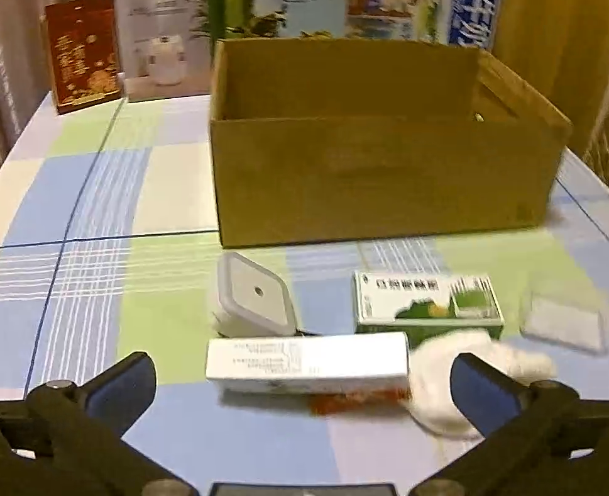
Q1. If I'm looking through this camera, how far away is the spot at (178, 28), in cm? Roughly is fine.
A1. 60 centimetres.

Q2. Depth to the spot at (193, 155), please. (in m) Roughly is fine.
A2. 0.55 metres.

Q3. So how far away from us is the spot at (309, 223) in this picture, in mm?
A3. 420 millimetres.

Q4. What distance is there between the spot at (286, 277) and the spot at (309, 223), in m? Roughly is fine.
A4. 0.05 metres.

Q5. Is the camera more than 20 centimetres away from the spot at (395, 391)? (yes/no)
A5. Yes.

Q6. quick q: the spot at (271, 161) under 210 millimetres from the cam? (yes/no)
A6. No.

